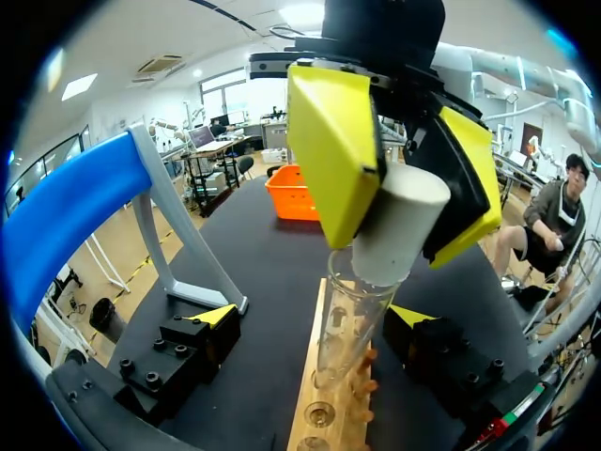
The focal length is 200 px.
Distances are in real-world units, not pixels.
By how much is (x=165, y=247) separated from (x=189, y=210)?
29.31 inches

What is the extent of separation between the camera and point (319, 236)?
1.325 feet

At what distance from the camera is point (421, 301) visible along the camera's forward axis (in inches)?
10.28

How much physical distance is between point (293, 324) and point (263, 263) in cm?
13.4

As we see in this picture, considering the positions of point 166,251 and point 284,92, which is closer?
point 166,251

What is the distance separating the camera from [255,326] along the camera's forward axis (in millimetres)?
246

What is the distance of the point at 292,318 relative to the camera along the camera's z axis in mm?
256

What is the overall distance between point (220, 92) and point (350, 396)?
6538 millimetres

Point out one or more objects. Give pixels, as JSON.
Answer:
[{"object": "test tube", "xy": [349, 324]}, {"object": "stopper", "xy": [399, 226]}]

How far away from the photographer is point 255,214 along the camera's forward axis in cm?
48.4

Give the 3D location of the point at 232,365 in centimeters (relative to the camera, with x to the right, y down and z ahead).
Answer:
(-9.8, 16.3, 19.7)

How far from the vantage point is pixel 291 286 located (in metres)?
0.304

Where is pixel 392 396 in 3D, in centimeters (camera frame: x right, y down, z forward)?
(9.3, 18.3, 15.7)

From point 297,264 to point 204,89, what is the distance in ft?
22.062

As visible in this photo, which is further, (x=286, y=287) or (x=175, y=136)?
(x=175, y=136)

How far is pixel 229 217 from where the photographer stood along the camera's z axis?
48.2 cm

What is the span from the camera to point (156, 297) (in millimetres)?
273

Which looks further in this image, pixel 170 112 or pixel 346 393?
pixel 170 112
